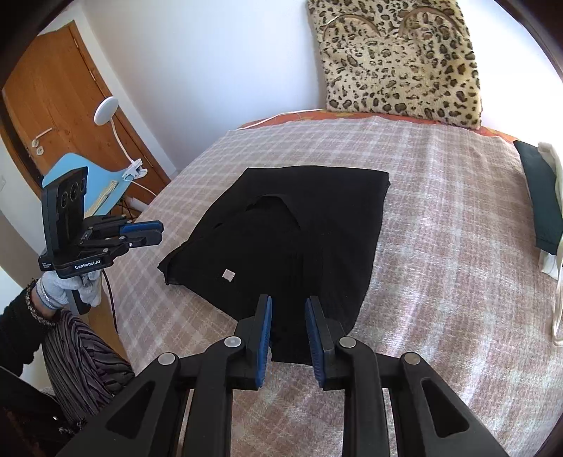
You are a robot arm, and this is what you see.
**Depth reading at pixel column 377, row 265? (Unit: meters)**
0.189

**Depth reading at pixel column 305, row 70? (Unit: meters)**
0.483

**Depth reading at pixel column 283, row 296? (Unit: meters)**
0.193

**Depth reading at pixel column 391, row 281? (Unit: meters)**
0.173

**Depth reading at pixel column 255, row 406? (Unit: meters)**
0.147

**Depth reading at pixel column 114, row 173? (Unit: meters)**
0.767

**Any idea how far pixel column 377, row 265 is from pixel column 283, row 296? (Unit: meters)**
0.091

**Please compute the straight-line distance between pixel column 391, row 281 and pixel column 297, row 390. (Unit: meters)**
0.121

